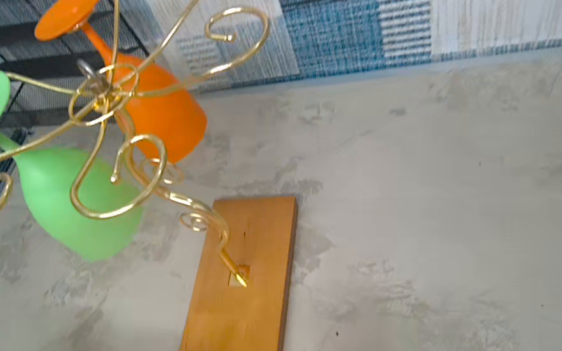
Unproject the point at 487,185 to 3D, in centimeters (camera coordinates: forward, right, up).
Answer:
(53.3, 24.4, -1.0)

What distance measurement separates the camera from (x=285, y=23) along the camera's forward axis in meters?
0.68

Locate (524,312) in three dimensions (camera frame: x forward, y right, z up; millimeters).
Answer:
(450, 240, -127)

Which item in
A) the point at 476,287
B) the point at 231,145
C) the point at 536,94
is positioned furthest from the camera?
the point at 231,145

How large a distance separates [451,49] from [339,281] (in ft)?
1.26

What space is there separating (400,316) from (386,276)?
4.4 centimetres

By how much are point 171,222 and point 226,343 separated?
0.21 m

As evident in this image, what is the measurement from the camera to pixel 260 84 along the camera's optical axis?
0.78 m

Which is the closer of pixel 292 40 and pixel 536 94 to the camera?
pixel 536 94

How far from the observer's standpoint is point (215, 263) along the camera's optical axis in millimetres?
551

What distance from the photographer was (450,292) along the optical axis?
47.9cm

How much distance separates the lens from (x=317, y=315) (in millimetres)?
503

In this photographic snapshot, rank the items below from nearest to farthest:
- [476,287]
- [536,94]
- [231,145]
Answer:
[476,287]
[536,94]
[231,145]

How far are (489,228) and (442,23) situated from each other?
29.6cm

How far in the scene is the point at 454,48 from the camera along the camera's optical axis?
0.67 meters

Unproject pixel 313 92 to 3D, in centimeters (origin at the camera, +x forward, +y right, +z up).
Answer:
(70.2, 5.0, 12.7)

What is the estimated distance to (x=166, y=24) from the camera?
27.93 inches

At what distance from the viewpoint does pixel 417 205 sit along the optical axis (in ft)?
1.78

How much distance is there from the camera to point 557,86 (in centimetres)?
58.2

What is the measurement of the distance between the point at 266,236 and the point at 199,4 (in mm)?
365

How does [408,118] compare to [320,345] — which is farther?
[408,118]

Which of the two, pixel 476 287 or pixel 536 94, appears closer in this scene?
pixel 476 287

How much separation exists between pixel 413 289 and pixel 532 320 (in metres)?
0.11
